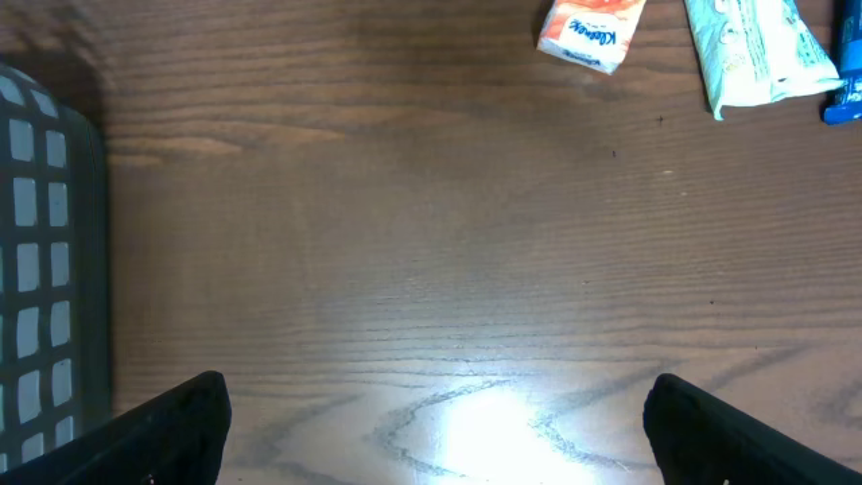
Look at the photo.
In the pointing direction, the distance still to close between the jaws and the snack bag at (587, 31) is 23 cm.
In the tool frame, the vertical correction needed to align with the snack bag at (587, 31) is 7 cm up.
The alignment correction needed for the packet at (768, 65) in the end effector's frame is 21 cm right and 5 cm up.
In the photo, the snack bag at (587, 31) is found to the right of the gripper.
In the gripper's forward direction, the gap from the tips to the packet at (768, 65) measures 22 cm.
